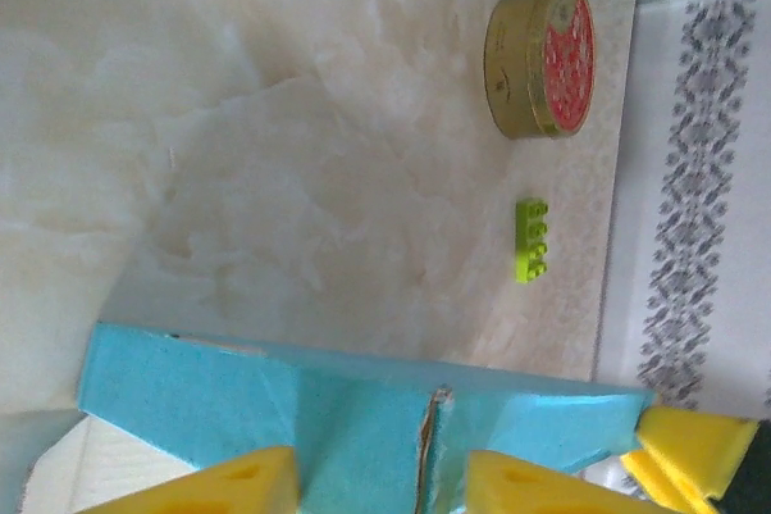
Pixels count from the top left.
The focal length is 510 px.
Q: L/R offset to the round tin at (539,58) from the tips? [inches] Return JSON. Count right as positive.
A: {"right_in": 3.8}
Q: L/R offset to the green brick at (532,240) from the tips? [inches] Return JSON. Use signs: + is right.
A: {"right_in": 4.7}
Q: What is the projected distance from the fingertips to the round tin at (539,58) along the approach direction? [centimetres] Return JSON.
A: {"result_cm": 26.6}
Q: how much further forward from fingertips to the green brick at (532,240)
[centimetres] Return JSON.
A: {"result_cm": 30.5}
